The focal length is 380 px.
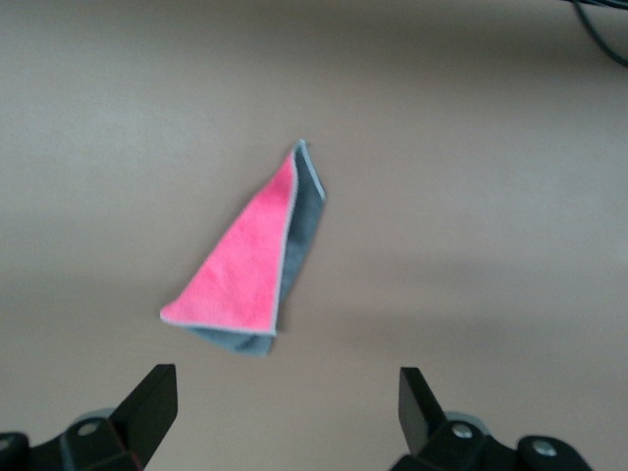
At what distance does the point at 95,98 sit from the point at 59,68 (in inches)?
1.96

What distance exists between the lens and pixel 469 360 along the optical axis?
472 mm

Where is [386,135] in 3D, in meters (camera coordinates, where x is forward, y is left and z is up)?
(0.437, -0.080, 0.116)

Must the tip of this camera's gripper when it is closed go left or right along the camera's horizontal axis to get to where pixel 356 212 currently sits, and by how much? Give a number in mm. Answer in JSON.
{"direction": "right", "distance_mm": 58}

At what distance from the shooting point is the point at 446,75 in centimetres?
43.0

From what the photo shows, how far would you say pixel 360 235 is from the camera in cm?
45.1

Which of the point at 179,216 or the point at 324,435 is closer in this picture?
the point at 179,216

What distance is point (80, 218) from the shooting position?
1.440 ft

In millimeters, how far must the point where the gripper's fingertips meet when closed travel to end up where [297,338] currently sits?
307

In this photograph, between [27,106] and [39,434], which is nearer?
[27,106]

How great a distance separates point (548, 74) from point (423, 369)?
1.244ft

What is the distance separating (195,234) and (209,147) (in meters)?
0.10

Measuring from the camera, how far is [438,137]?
0.44m

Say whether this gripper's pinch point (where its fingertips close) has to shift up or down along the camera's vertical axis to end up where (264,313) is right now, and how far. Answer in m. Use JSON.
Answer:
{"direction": "down", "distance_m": 0.030}

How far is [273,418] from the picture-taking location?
47.6 centimetres

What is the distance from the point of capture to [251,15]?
0.42m

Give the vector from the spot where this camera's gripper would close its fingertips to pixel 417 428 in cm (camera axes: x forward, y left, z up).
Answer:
(-4.3, -4.3, -0.2)

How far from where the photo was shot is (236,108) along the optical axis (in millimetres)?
429

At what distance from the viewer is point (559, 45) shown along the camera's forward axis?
0.43m

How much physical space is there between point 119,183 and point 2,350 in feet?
0.83

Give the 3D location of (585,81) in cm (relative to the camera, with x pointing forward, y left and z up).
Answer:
(43.5, -31.1, 17.9)

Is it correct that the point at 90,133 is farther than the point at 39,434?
No

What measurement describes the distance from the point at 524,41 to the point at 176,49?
393 millimetres

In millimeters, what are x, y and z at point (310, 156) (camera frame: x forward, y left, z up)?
(438, 7, 93)

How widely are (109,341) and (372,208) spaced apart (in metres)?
0.36
